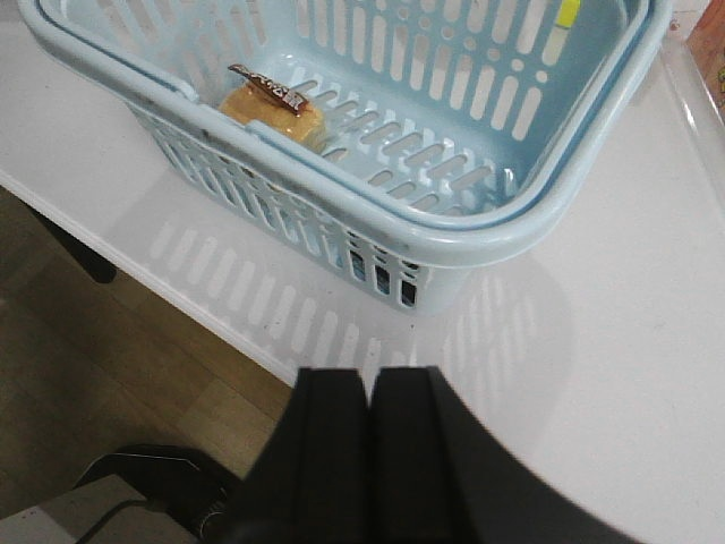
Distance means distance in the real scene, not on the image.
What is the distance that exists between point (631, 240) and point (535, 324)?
10.7 centimetres

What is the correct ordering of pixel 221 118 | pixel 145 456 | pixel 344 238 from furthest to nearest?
1. pixel 145 456
2. pixel 344 238
3. pixel 221 118

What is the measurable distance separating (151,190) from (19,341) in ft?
3.331

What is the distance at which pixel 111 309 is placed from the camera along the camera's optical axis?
1288 millimetres

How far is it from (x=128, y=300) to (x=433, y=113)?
104.0 cm

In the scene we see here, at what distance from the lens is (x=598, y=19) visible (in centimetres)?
32.8

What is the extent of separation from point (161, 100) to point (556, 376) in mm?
306

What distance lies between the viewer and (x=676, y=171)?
462 mm

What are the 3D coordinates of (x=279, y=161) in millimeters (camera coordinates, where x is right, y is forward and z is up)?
(-35, 246, 43)

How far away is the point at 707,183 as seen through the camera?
0.458 m

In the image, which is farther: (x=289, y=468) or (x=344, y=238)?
(x=344, y=238)

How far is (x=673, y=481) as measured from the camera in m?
0.361

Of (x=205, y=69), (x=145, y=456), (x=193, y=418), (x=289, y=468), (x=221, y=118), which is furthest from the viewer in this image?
(x=193, y=418)

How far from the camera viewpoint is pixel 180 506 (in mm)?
975

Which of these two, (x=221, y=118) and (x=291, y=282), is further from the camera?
(x=291, y=282)

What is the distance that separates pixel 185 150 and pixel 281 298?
0.127 m

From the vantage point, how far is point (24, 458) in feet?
3.764

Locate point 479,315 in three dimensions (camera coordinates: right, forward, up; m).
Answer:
(0.089, 0.411, -0.042)

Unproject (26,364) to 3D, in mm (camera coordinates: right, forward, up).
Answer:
(-728, 1234, -231)

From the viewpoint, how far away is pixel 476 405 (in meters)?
0.384

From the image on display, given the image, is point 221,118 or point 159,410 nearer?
point 221,118

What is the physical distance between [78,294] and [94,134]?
0.941 metres

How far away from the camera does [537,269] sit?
1.399 feet
